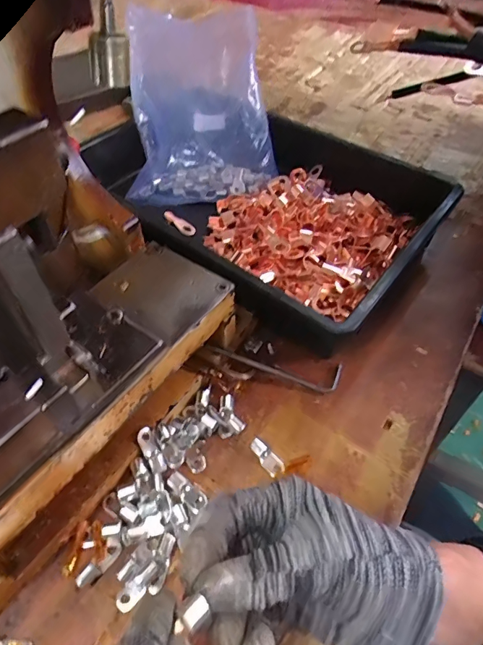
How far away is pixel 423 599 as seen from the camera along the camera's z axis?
20.1 centimetres

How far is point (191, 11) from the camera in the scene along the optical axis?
3.199 ft

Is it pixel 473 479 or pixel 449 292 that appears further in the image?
pixel 473 479

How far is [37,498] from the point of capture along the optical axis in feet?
0.797

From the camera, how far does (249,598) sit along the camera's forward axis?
18.6 cm

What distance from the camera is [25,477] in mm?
230

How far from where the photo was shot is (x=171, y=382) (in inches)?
14.03

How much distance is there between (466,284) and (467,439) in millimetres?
815

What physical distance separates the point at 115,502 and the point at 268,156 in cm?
41.6

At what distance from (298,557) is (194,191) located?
17.03 inches

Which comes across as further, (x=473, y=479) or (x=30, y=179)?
(x=473, y=479)

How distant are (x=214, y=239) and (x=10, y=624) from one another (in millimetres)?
357

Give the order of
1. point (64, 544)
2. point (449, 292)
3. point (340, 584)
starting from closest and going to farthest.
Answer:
point (340, 584), point (64, 544), point (449, 292)

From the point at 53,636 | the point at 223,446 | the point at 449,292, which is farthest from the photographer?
the point at 449,292

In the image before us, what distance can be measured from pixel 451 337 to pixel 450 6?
31.1 cm

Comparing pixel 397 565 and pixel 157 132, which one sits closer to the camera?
pixel 397 565

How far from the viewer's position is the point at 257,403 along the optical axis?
361 millimetres

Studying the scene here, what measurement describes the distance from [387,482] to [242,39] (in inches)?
20.67

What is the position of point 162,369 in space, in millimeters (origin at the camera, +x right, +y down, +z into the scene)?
(-53, 32, 295)

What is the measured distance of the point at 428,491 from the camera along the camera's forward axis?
49.5cm

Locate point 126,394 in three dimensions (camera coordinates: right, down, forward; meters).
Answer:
(-0.072, 0.045, 0.273)

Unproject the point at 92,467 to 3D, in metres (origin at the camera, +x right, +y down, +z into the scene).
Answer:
(-0.106, 0.103, 0.311)

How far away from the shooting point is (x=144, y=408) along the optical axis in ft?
1.126
